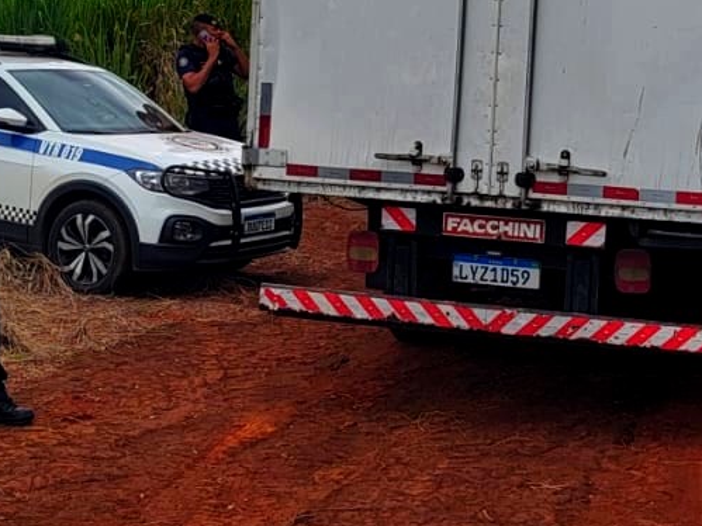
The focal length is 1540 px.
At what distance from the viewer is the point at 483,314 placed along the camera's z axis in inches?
292

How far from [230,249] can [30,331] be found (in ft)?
5.96

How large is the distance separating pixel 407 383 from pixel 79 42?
10346mm

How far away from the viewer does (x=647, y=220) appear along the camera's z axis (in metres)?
7.09

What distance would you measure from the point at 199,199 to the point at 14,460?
416 cm

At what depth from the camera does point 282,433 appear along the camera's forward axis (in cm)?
719

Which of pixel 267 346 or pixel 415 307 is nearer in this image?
pixel 415 307

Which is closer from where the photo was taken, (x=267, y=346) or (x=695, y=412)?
(x=695, y=412)

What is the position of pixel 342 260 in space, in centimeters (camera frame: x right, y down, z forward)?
(-7, -2, 1261)

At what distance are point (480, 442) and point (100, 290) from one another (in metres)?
4.29

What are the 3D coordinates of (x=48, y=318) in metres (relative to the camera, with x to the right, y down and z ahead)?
(-1.92, 0.35, 9.79)

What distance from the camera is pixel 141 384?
8238 mm

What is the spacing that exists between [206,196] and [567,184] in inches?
157

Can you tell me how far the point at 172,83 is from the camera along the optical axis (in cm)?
1783

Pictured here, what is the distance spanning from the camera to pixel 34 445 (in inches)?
272

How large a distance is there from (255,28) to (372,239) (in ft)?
3.98

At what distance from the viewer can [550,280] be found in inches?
293

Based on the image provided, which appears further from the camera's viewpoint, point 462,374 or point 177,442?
point 462,374

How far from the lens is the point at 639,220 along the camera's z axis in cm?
712

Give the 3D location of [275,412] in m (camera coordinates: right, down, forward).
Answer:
(-0.37, 0.73, 7.63)

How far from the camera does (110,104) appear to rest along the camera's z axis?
1173 cm
